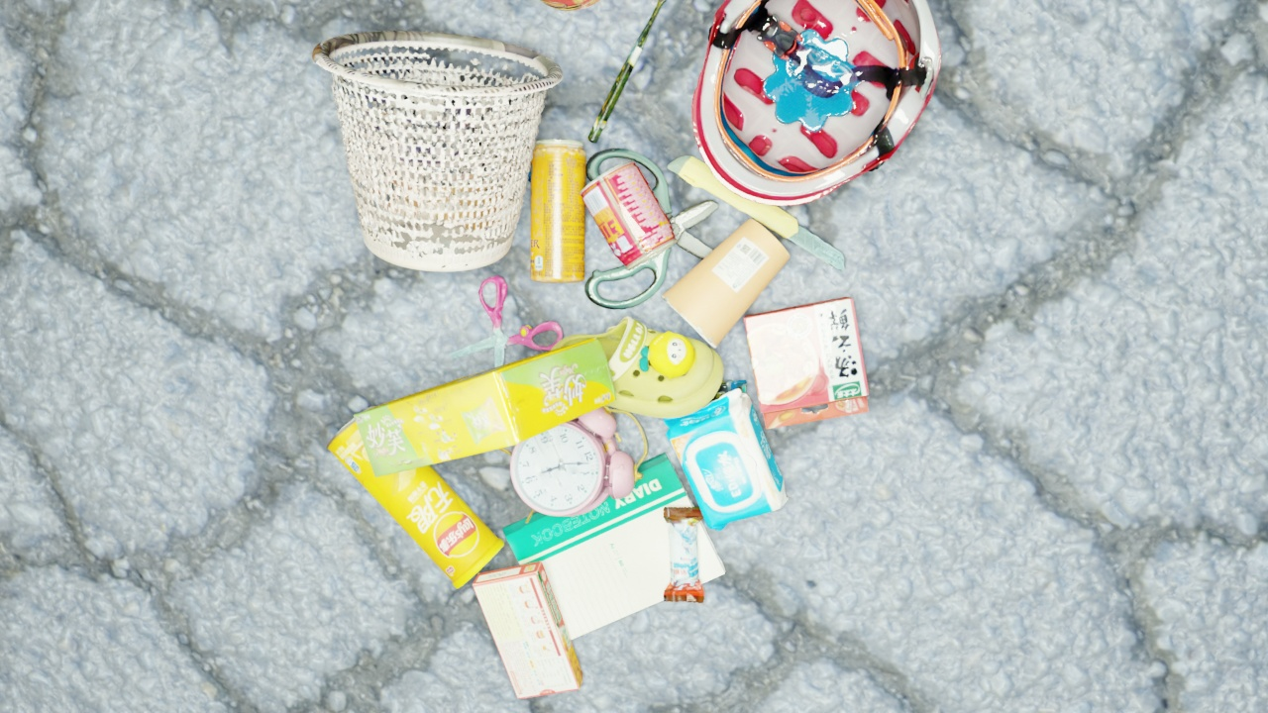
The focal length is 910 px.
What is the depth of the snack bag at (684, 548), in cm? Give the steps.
Opposite edges: (684, 507), (684, 601)
Real size ≈ 10.2 cm
Size in the image = 601 − 507 = 94 px
Depth = focal length × real size / size in the image = 910 × 10.2 / 94 = 98.7 cm
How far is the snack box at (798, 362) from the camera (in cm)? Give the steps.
Opposite edges: (799, 305), (819, 420)
Real size ≈ 12.1 cm
Size in the image = √((819 − 799)² + (420 − 305)²) = 117 px
Depth = focal length × real size / size in the image = 910 × 12.1 / 117 = 94.1 cm
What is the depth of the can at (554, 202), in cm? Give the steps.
Opposite edges: (559, 139), (557, 282)
Real size ≈ 15.1 cm
Size in the image = √((559 − 557)² + (282 − 139)²) = 143 px
Depth = focal length × real size / size in the image = 910 × 15.1 / 143 = 96.1 cm
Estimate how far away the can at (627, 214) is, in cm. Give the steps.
Opposite edges: (603, 173), (651, 254)
Real size ≈ 9.6 cm
Size in the image = √((651 − 603)² + (254 − 173)²) = 94 px
Depth = focal length × real size / size in the image = 910 × 9.6 / 94 = 92.9 cm
